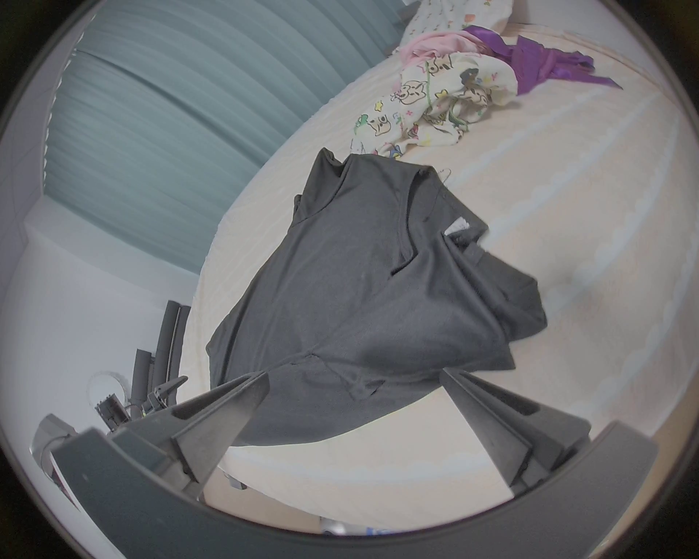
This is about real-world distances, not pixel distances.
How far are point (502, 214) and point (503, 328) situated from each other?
103mm

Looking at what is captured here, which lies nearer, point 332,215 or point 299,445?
point 299,445

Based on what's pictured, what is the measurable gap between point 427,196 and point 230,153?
5.626ft

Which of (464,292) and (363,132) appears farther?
(363,132)

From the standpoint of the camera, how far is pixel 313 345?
211mm

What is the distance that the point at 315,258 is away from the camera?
10.69 inches

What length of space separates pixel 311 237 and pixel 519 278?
0.27 m

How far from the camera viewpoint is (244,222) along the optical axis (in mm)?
665

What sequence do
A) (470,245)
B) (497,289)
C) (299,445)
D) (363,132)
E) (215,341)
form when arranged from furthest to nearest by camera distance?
(215,341)
(363,132)
(299,445)
(470,245)
(497,289)

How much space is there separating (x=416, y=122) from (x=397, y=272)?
223 mm

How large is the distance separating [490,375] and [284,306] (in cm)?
26.1

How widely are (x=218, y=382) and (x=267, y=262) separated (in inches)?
10.90

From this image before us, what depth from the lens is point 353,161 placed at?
0.27m

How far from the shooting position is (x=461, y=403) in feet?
0.22

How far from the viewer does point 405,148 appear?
0.769 ft

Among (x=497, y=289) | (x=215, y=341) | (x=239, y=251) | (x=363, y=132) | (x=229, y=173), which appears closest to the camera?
(x=497, y=289)

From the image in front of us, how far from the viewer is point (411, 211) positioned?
0.638 feet

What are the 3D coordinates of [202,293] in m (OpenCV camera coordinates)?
(-0.670, 0.064, 0.732)

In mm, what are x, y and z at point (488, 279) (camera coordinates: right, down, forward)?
(98, 0, 115)

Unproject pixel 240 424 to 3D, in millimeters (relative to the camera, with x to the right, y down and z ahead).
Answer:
(-48, 63, 63)

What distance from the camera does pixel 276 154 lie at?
35.66 inches

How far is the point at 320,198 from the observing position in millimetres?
309

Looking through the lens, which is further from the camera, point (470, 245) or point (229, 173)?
point (229, 173)
